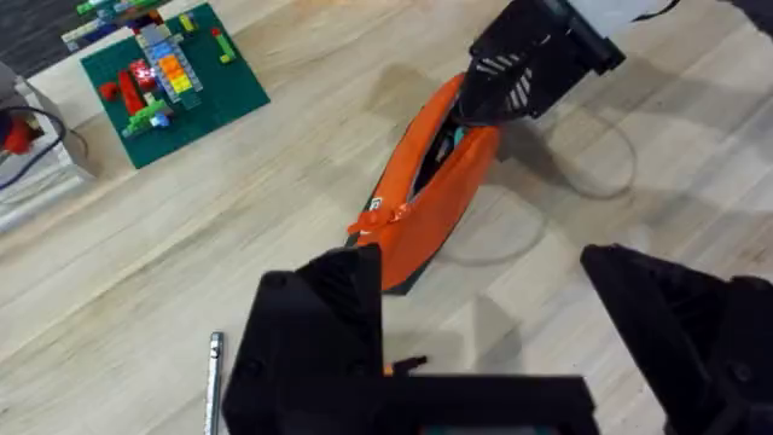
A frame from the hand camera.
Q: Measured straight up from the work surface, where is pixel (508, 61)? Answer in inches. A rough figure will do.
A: 5 in
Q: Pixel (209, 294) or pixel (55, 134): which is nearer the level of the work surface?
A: Pixel (209, 294)
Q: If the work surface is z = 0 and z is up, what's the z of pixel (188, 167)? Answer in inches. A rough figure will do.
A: 0 in
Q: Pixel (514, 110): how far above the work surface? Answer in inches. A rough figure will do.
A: 4 in
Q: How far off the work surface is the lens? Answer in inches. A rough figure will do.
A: 17 in
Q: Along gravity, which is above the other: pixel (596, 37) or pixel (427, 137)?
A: Pixel (596, 37)
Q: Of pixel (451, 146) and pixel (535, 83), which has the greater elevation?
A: Pixel (535, 83)
